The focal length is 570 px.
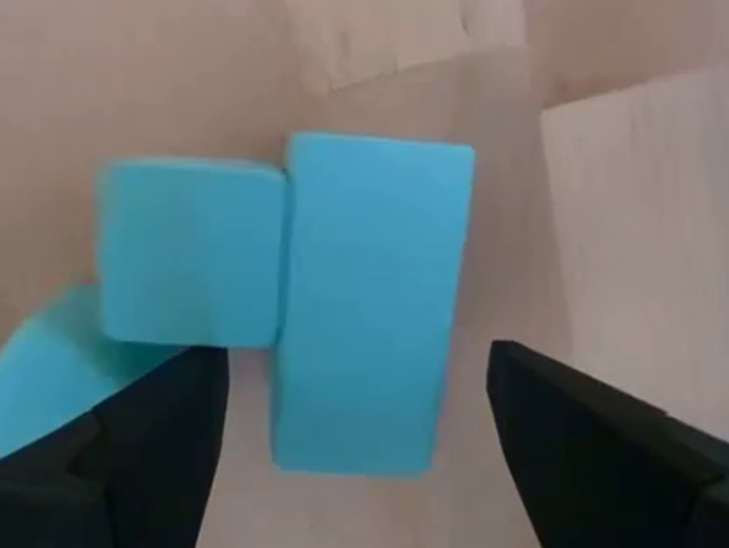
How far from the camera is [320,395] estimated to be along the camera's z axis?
94 millimetres

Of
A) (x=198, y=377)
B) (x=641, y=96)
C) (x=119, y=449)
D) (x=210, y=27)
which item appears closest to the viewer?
(x=119, y=449)

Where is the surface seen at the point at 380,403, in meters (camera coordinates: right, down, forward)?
(0.002, 0.022, 0.096)

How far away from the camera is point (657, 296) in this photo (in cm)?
14.0

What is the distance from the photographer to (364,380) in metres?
0.095

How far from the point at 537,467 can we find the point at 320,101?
7.8cm

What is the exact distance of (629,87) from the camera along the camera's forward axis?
127 millimetres

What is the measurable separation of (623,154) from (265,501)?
0.368 feet

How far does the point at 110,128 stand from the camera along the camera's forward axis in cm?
10.8

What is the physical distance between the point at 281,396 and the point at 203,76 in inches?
2.51

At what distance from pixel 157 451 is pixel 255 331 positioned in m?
0.026

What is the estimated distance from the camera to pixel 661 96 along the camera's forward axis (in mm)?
129

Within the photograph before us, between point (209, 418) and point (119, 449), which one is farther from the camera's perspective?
point (209, 418)

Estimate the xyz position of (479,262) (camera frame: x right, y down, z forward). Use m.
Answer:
(0.025, -0.003, 0.129)

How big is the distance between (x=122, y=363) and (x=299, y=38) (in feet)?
0.231

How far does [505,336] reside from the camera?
0.135 m

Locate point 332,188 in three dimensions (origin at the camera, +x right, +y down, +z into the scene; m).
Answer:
(-0.005, -0.013, 0.088)

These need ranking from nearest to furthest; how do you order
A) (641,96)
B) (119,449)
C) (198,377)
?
(119,449), (198,377), (641,96)

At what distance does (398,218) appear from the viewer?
0.297 feet

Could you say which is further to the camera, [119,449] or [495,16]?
[495,16]

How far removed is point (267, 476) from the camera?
0.131 m

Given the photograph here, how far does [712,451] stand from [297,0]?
0.099m
